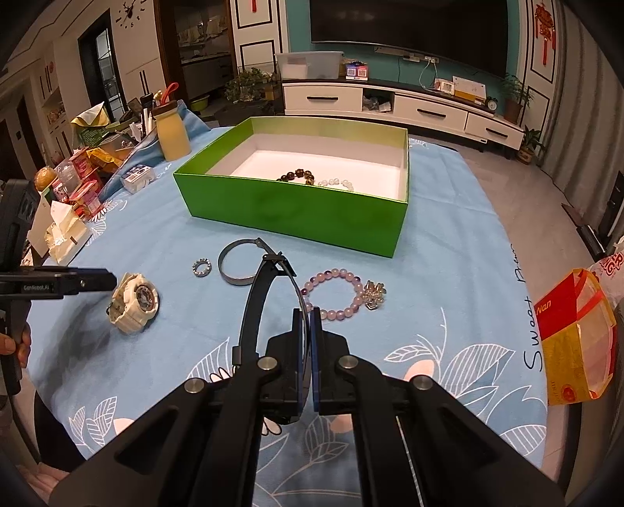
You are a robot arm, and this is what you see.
How much distance separates the camera from the yellow bottle located at (x=171, y=136)? Answer in centimeters. Round it. Number only.
43

Estimate the distance between the camera and the surface at (x=333, y=358). Answer in centimeters. Round it. Number only.
9

what is distance of the black watch located at (x=257, y=304) to the camera
Answer in centimeters. Round it. Number only.
14

Pick the farther one: the surface at (x=445, y=148) or the green box located at (x=296, y=210).
surface at (x=445, y=148)

Order the surface at (x=297, y=112) and the surface at (x=378, y=316) by distance to the camera: which is closest?
surface at (x=378, y=316)

